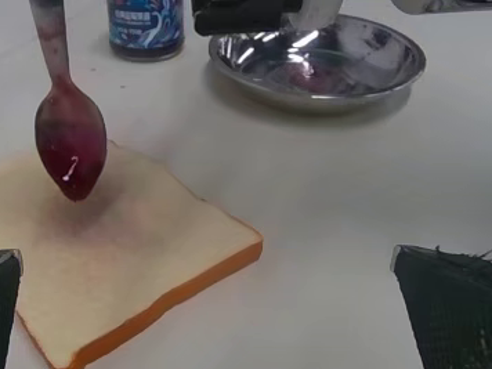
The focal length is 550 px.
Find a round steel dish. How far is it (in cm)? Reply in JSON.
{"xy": [347, 67], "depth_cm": 37.4}
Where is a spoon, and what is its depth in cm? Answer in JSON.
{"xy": [71, 126], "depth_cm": 21.3}
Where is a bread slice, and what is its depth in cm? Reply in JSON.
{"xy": [114, 257], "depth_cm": 23.2}
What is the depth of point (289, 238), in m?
0.259
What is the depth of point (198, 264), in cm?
22.9
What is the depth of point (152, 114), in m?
0.350
